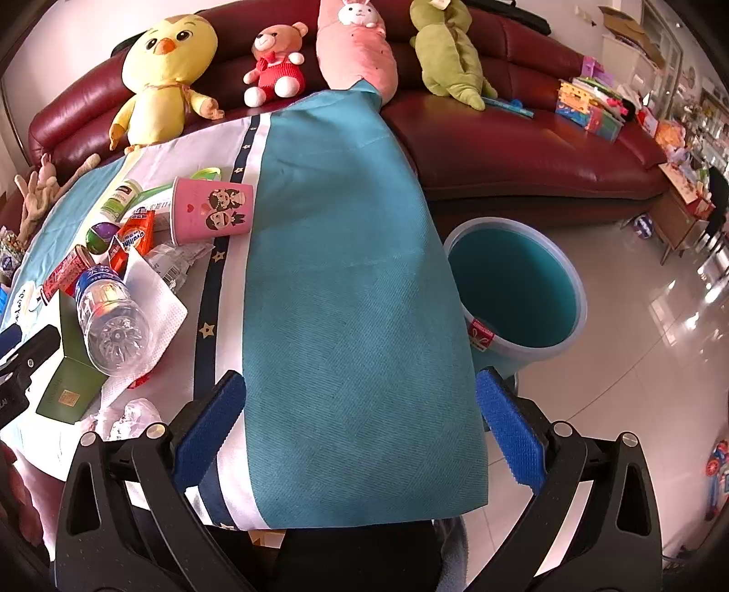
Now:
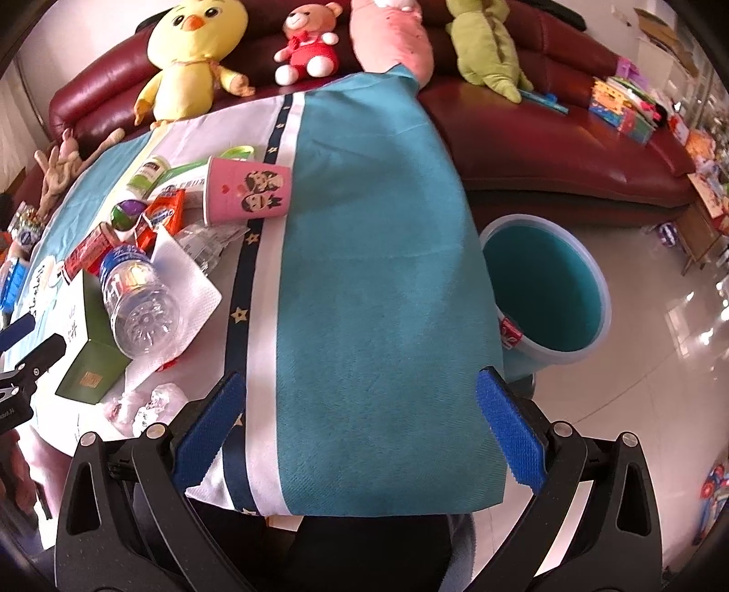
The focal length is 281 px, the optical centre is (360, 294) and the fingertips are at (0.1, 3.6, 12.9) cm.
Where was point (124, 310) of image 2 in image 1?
[96, 327]
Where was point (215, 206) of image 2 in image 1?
[181, 225]
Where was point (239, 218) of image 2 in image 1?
[205, 236]
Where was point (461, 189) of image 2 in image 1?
[421, 195]
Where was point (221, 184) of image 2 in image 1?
[186, 203]
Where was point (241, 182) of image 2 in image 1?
[205, 200]
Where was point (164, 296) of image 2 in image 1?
[134, 313]
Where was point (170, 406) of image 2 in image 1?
[141, 419]
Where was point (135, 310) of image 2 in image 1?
[106, 325]
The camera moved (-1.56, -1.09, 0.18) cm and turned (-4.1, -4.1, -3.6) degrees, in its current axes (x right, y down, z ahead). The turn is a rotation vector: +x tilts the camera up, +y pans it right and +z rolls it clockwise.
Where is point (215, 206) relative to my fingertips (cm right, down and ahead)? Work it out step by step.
In image 1: (181, 225)
Lens distortion: too large to triangulate
Estimated depth ≈ 22.3 cm
Right of the camera ≈ -13.2 cm
Down from the camera ≈ -8.1 cm
Offset = (right, down, depth) − fingertips = (-13.2, -8.1, 22.3) − (0.1, 3.6, 12.9) = (-13.3, -11.7, 9.4) cm
Between the fingers? no
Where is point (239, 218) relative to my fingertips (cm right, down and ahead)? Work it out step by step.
In image 1: (205, 236)
Lens distortion: too large to triangulate
Estimated depth ≈ 24.8 cm
Right of the camera ≈ -11.8 cm
Down from the camera ≈ -7.4 cm
Offset = (right, down, depth) − fingertips = (-11.8, -7.4, 24.8) − (0.1, 3.6, 12.9) = (-11.9, -11.0, 11.9) cm
Between the fingers? no
